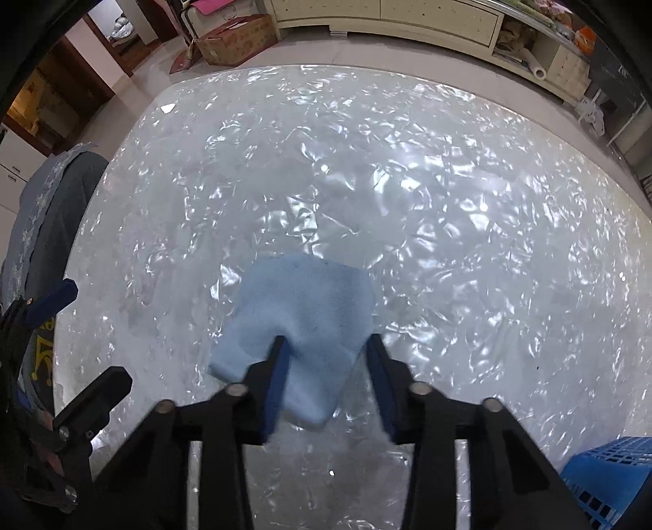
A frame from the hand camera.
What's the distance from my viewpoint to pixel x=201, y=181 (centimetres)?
14.5 cm

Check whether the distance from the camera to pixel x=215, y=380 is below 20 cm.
yes

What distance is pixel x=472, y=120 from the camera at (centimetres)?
13.5 cm

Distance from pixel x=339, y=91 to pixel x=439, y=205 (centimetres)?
11.8 cm

